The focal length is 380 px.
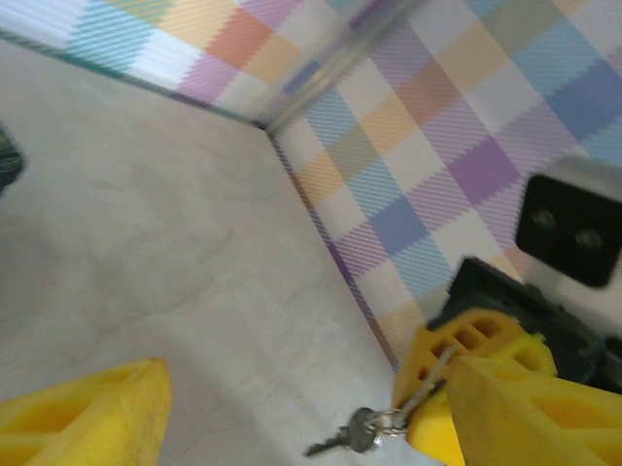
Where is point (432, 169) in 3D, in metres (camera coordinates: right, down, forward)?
(0.230, -0.117, 0.687)

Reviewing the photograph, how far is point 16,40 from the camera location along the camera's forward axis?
428mm

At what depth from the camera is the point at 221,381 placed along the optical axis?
1.260 ft

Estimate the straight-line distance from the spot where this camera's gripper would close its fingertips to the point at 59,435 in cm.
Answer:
5.2

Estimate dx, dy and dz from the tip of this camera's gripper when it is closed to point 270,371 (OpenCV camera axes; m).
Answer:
(-0.041, 0.125, 0.351)

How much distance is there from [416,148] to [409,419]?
2.074 feet

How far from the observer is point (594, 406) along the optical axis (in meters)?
0.067

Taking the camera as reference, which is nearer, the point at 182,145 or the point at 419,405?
the point at 419,405

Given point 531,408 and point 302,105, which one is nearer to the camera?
point 531,408

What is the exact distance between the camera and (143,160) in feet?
1.556

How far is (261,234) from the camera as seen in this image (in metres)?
0.586

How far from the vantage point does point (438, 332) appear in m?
0.157

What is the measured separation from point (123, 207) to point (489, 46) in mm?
621

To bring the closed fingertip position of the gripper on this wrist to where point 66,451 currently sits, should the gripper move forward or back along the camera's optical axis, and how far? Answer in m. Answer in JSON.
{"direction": "back", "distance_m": 0.037}

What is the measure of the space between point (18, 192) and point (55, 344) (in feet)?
0.465

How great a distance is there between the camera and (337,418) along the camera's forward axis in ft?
1.595

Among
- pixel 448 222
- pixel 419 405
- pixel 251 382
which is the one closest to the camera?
pixel 419 405

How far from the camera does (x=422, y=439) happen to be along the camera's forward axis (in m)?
0.132

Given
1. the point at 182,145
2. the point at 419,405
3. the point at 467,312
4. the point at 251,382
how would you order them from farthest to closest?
the point at 182,145
the point at 251,382
the point at 467,312
the point at 419,405

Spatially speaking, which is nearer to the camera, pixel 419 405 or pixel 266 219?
pixel 419 405

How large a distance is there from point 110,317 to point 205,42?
442mm

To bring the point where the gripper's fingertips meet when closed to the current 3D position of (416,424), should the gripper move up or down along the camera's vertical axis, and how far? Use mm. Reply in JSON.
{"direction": "down", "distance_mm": 31}

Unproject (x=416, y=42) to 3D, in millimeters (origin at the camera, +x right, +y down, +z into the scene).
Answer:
(203, -352, 692)

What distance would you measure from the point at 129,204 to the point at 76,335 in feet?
0.536

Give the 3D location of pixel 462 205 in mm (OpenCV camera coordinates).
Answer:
(273, -51, 663)

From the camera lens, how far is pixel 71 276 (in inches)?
12.88

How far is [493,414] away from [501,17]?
73.2 cm
